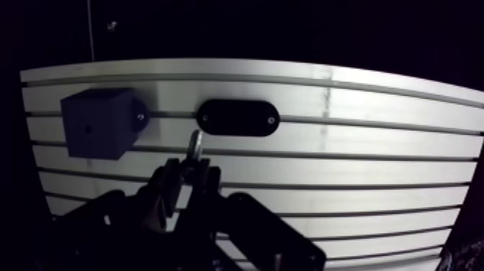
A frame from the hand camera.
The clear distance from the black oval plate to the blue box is 6.5 centimetres.
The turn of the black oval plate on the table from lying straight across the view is 0 deg.
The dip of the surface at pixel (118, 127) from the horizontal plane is 86 deg.
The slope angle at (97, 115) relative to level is 1 deg.
